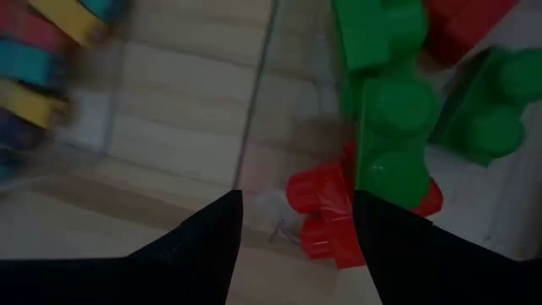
Can you tell me the distance from the gripper's fingers to the chunky red block at (x=23, y=25)? Measure in mm. 252
How far ahead of your fingertips is the yellow block at (x=81, y=22), counting only the way the gripper faces? Measure in mm. 125
Which way must you shift to be aligned with the yellow block at (x=81, y=22): left or right? left
How far is the yellow block at (x=81, y=22) displaced vertically from the end effector's aim, in the end effector frame? Measure in mm. 76 up
